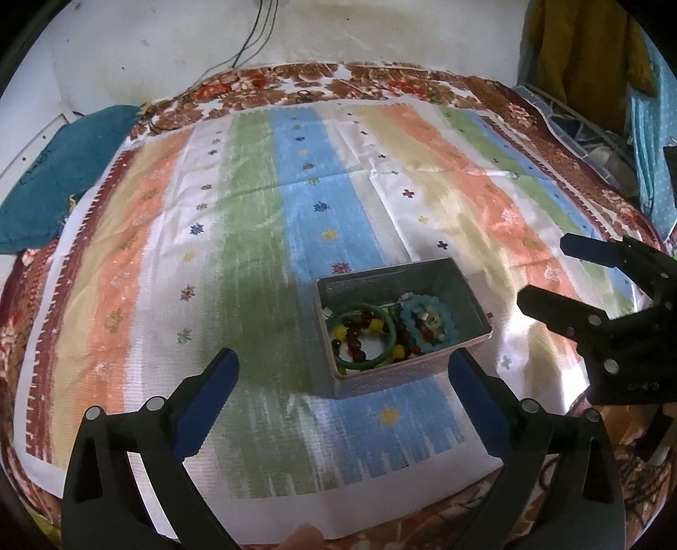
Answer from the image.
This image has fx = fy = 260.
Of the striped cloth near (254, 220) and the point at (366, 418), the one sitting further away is the striped cloth near (254, 220).
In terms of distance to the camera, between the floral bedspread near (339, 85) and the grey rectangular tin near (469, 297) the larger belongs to the floral bedspread.
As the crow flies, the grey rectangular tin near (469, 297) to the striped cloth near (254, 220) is 29.2 cm.
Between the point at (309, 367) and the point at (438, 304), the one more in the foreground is the point at (309, 367).
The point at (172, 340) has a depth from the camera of 23.1 cm.
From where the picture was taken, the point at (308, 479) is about 16.7 cm away.
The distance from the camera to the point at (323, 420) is 20.3 cm.
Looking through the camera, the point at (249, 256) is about 30.7 cm away.
